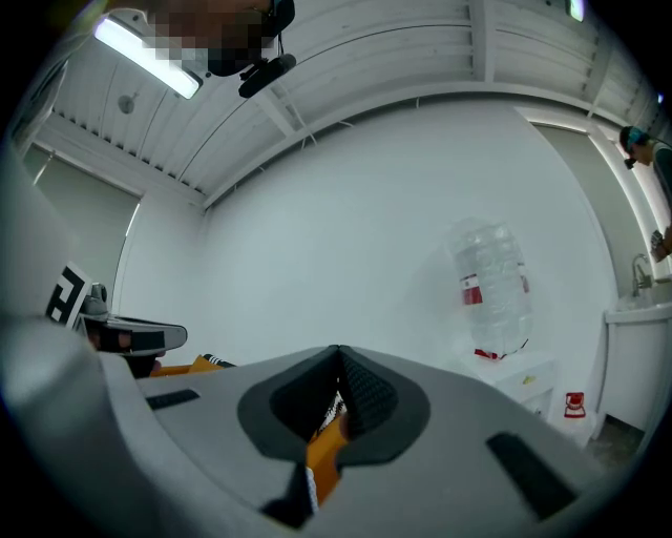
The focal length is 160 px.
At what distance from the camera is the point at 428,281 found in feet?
2.28

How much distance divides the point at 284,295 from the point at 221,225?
156.3 cm

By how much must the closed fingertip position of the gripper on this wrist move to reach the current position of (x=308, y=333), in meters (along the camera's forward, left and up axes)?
(0.782, 0.178, -0.329)

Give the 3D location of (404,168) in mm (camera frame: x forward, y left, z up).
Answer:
(879, -420, 645)

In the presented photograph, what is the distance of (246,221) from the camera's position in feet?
4.87

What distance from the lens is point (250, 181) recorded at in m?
1.71

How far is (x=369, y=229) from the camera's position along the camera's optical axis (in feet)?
2.90

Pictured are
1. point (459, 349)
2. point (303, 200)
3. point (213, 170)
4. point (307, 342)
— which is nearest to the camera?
point (459, 349)

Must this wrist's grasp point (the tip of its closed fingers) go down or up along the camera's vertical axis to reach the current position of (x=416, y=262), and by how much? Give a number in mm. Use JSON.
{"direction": "up", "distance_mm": 86}

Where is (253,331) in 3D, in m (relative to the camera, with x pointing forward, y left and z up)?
(1.078, 0.655, -0.478)

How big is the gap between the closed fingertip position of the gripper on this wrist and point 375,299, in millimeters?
708

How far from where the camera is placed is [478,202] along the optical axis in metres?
0.65

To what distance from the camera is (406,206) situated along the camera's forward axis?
32.32 inches

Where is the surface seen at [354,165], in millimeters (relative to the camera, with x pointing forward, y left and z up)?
(1056, -111, 769)

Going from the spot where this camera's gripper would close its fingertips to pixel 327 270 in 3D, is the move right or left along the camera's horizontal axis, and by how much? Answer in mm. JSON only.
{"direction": "left", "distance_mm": 67}

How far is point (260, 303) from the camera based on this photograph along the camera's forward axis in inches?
43.64

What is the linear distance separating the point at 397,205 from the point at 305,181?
2.724ft

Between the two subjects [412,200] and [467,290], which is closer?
[467,290]

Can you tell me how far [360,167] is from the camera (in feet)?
3.36

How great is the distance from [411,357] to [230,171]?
2708 millimetres

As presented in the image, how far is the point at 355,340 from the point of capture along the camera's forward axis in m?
0.77

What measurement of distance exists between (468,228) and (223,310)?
191.9 centimetres

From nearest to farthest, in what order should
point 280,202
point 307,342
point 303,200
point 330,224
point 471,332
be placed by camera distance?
point 471,332, point 307,342, point 330,224, point 303,200, point 280,202

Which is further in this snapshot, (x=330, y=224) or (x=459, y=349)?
(x=330, y=224)

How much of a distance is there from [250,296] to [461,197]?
5.217 feet

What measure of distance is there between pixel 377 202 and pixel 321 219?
1.261 feet

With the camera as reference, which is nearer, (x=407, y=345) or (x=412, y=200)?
(x=407, y=345)
